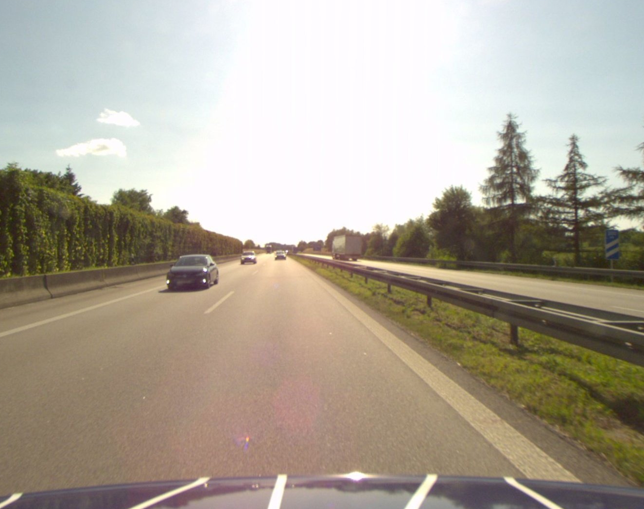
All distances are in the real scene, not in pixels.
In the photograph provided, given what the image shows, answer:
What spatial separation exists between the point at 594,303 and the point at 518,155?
2716cm

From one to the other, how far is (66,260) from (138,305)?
824 centimetres

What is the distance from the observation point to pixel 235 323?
993 cm

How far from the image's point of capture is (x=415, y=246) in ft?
203

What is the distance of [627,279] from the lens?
23727 millimetres

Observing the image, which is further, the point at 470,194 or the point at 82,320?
the point at 470,194

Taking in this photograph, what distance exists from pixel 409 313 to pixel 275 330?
129 inches

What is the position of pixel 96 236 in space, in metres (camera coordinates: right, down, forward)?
(-12.35, -0.99, 22.94)

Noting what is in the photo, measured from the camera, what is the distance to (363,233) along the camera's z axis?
220 feet

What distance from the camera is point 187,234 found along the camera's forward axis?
150 ft

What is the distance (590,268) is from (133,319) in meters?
26.5

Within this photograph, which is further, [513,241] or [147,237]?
[513,241]

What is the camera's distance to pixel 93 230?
22.5 metres

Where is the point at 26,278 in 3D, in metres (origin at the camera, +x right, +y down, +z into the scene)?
(-11.46, 0.92, 16.06)

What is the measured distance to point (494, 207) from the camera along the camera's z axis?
38.4m

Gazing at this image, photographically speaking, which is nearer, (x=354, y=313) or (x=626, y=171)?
(x=354, y=313)

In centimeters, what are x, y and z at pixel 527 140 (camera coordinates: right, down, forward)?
(1640, -927, 3770)

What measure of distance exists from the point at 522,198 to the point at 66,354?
122 feet

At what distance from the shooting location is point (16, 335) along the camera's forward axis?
8.82m

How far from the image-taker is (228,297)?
15462 millimetres

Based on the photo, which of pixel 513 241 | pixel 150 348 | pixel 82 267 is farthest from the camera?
pixel 513 241

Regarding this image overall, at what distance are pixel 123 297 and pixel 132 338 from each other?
335 inches

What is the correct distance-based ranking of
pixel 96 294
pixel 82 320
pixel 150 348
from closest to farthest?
1. pixel 150 348
2. pixel 82 320
3. pixel 96 294
